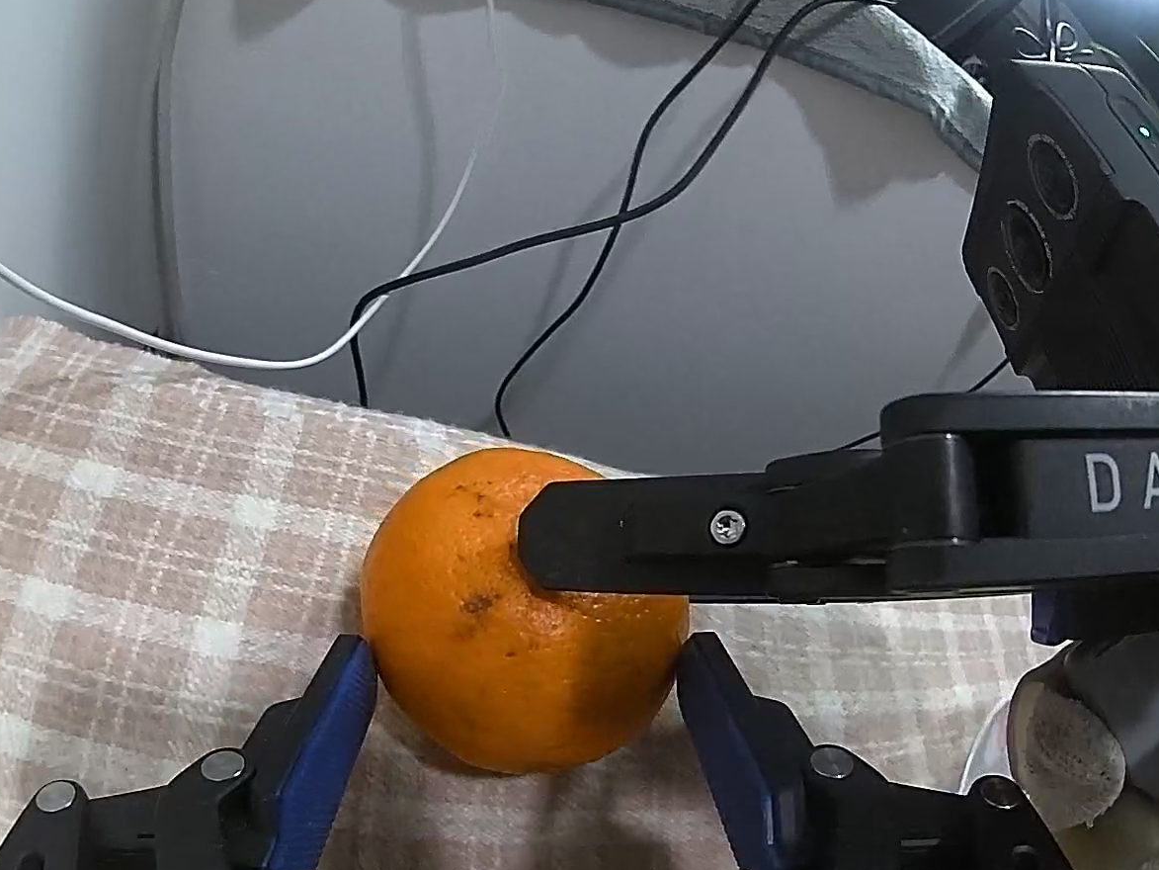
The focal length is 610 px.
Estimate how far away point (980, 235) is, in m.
0.11
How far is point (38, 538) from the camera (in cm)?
12.6
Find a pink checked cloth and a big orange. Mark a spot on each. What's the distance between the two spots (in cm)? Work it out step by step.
Pink checked cloth: pixel (114, 555), depth ~ 13.4 cm
Big orange: pixel (515, 675), depth ~ 10.6 cm
Gap across the image ~ 10.9 cm
Depth gap = 13.4 - 10.6 = 2.8 cm
Straight-line distance = sqrt(gap across the image**2 + depth gap**2) = sqrt(10.9**2 + 2.8**2) = 11.3 cm
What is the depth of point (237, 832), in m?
0.06
